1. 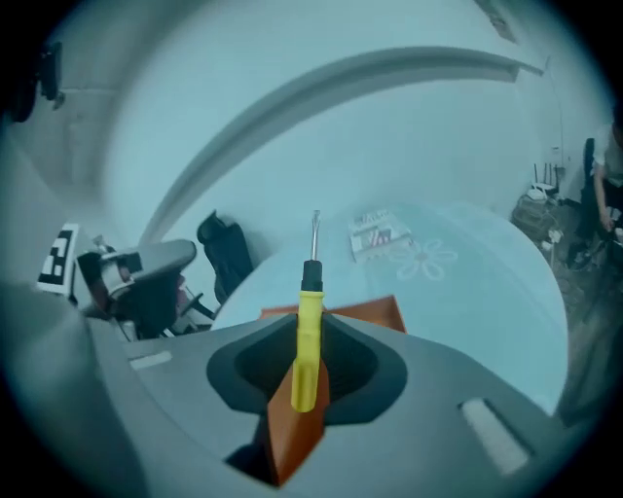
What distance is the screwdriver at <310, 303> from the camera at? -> ~10.4 cm
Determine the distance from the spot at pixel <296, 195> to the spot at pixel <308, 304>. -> ~83.8 cm
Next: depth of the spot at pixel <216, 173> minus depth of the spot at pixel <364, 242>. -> ~44.2 cm
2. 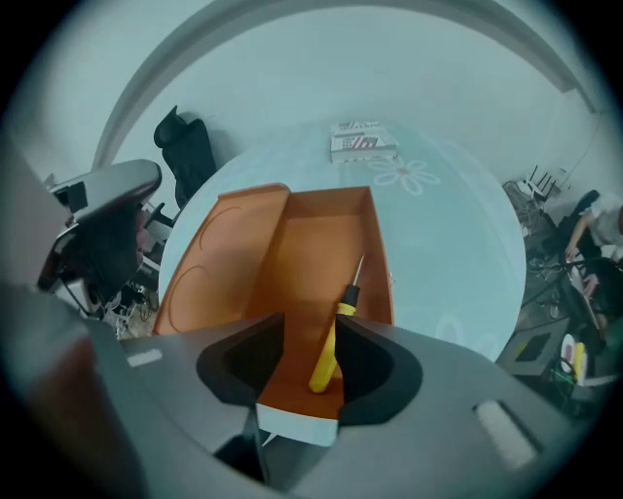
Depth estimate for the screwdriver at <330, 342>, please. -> ~13.4 cm
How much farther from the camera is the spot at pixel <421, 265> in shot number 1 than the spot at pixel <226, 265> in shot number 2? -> 11.8 cm
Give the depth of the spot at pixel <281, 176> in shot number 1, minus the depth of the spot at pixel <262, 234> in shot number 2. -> 65.6 cm
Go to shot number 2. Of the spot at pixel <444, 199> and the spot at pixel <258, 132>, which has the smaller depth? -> The spot at pixel <444, 199>
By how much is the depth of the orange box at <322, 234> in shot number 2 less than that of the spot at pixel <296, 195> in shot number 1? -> 64.3 cm
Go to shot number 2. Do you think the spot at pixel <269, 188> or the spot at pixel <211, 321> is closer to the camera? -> The spot at pixel <211, 321>
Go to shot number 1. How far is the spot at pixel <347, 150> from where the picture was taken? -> ~71.9 cm
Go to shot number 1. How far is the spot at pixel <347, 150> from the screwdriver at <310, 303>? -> ~86.1 cm
